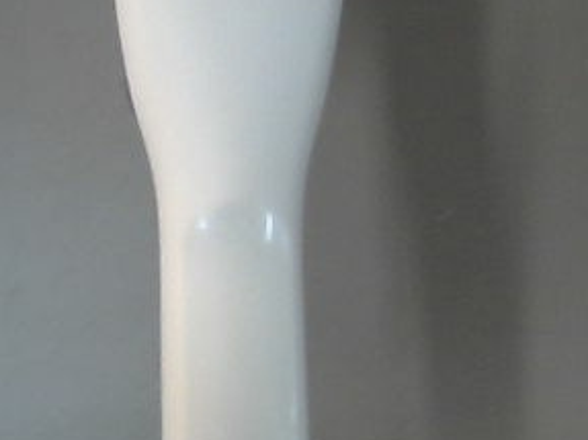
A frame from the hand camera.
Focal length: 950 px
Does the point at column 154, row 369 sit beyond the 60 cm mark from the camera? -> no
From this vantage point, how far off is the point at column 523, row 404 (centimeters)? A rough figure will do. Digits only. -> 30
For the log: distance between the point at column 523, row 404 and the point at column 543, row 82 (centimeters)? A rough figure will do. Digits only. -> 10
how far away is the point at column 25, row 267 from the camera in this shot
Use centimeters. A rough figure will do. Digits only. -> 28
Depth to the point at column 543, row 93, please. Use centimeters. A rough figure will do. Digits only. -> 28
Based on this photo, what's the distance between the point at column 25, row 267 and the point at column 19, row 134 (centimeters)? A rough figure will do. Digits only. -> 4
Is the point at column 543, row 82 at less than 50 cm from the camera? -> yes
